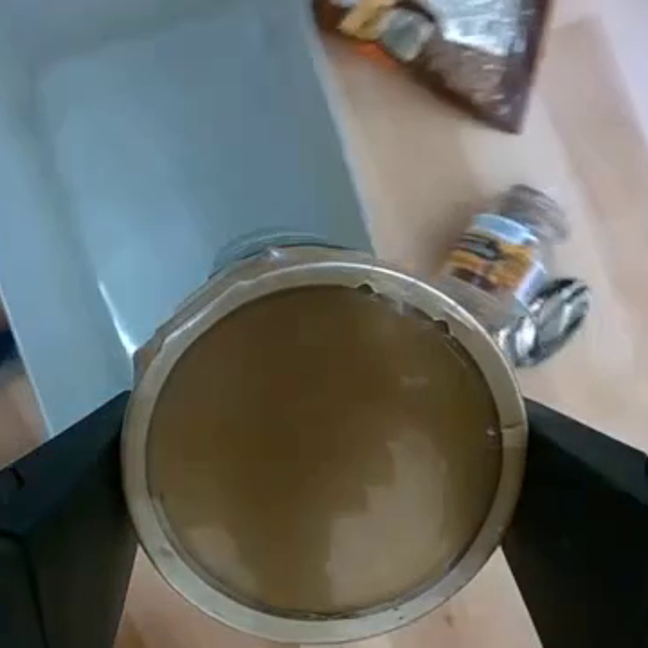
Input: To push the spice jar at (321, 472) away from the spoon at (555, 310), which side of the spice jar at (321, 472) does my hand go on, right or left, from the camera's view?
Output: right
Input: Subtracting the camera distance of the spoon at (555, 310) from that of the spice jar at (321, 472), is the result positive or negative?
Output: negative
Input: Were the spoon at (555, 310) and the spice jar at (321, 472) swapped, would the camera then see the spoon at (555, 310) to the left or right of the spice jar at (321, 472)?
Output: left
